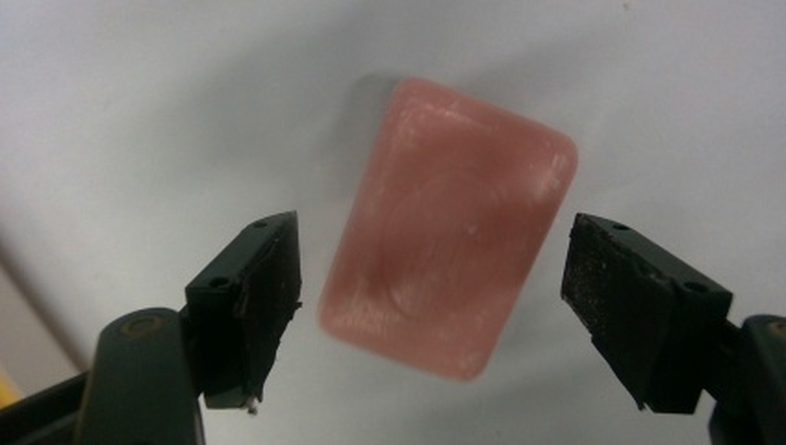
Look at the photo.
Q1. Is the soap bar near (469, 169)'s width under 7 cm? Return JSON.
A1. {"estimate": true}

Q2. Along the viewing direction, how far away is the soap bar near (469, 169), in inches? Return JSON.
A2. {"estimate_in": 4.1}

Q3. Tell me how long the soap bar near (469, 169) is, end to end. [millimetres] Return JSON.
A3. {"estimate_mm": 75}

